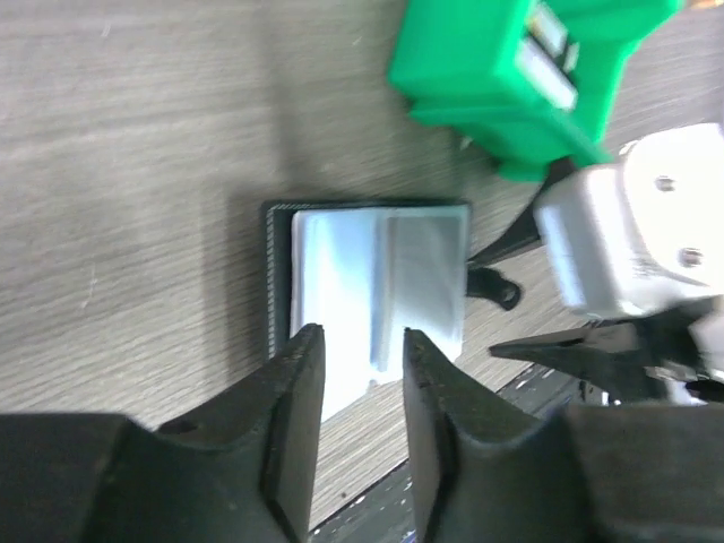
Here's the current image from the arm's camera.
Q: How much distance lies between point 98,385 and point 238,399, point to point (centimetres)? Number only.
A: 13.2
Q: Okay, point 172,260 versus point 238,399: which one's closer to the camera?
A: point 238,399
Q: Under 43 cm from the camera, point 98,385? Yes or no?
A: Yes.
